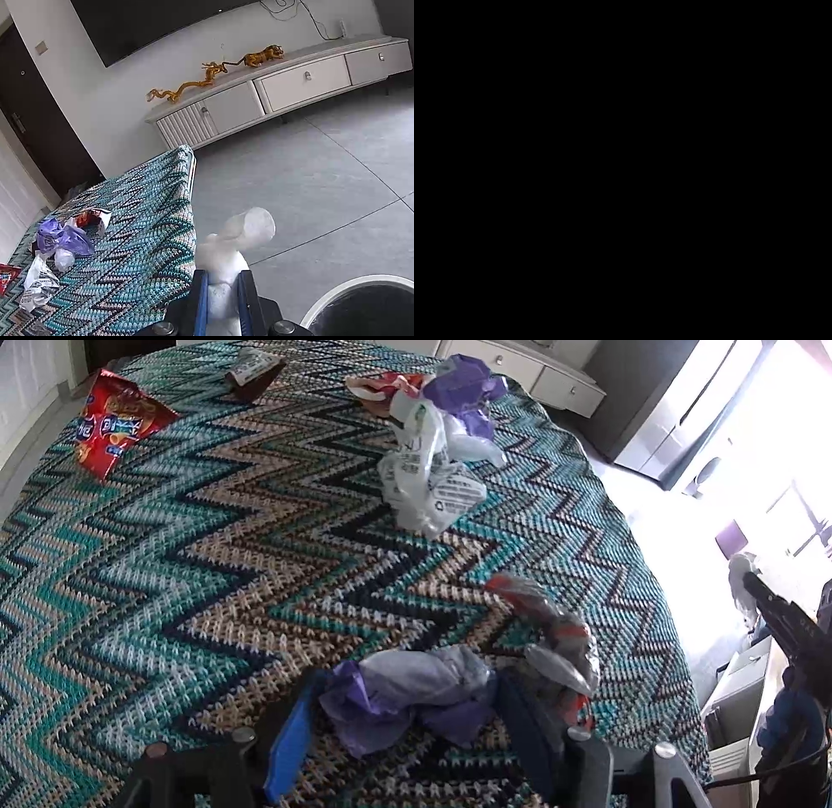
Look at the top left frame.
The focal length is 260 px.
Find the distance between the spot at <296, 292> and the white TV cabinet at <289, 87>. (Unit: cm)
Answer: 115.6 centimetres.
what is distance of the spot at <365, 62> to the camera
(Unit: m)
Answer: 1.331 metres.
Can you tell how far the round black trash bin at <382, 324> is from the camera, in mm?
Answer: 324 millimetres.
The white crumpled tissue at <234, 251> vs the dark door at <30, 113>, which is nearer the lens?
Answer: The white crumpled tissue.
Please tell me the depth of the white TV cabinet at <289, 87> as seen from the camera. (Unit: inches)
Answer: 55.7 inches.
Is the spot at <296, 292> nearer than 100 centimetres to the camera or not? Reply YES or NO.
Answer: YES.
